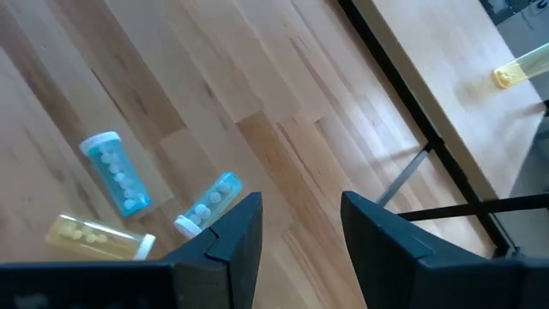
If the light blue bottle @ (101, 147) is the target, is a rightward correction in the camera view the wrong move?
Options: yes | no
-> yes
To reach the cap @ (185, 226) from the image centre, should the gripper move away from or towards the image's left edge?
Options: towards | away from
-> towards
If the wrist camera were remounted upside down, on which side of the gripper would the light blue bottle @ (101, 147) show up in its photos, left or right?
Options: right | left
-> right
